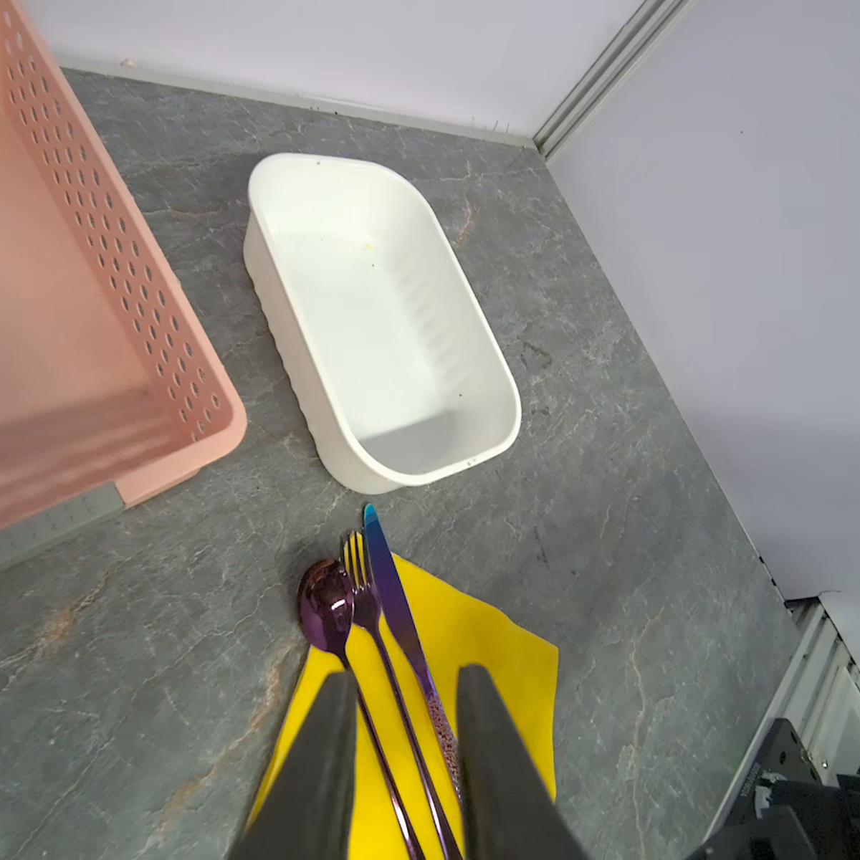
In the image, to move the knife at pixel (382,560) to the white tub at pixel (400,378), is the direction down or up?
Up
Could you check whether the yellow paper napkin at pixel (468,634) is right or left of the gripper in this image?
Right
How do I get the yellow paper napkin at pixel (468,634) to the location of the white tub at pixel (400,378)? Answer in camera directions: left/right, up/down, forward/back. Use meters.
Left by 0.048m / up by 0.179m / forward by 0.061m
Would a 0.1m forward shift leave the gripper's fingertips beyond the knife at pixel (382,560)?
No
